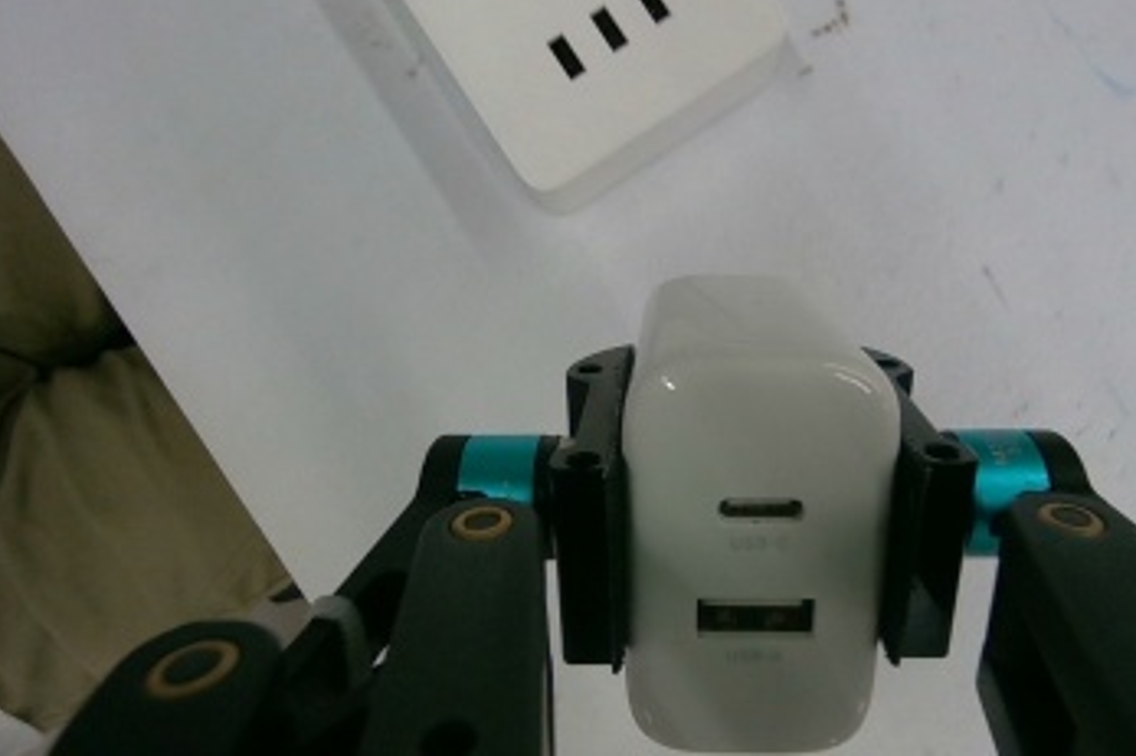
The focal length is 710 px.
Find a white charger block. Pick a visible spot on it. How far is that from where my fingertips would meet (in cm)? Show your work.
Where the fingertips would meet: pixel (713, 404), depth ≈ 11.2 cm
White charger block: pixel (761, 404), depth ≈ 7.8 cm
Ahead = object depth - fingertip depth = 7.8 - 11.2 = -3.4 cm
Right of the fingertips ≈ 0.3 cm
Down from the fingertips ≈ -0.2 cm
Straight-line distance = sqrt(ahead^2 + right^2 + down^2) = sqrt((-3.4)^2 + 0.3^2 + (-0.2)^2) = 3.4 cm
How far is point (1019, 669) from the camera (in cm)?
6.8
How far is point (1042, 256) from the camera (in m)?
0.22
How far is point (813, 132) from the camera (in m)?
0.22
